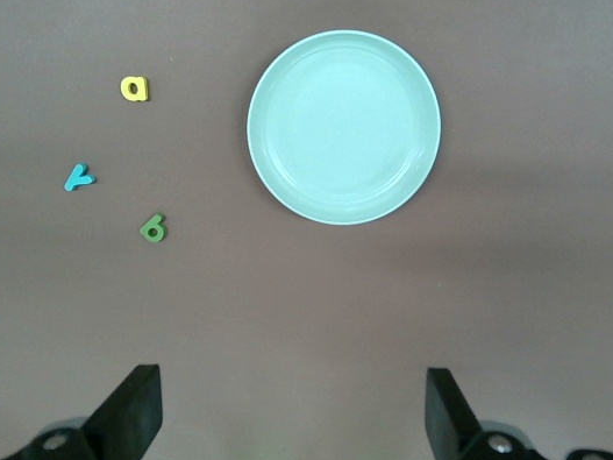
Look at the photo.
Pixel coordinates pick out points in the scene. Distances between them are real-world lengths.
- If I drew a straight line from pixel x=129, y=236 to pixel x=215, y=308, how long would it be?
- Roughly 132 mm in a straight line.
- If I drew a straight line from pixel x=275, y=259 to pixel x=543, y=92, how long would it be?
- Roughly 348 mm in a straight line.
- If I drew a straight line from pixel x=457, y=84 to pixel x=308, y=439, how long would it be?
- Roughly 499 mm in a straight line.
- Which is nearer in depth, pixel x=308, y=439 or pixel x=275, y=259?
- It's pixel x=275, y=259.
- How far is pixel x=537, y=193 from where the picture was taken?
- Roughly 494 mm from the viewpoint.
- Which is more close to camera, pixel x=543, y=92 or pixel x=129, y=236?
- pixel x=543, y=92
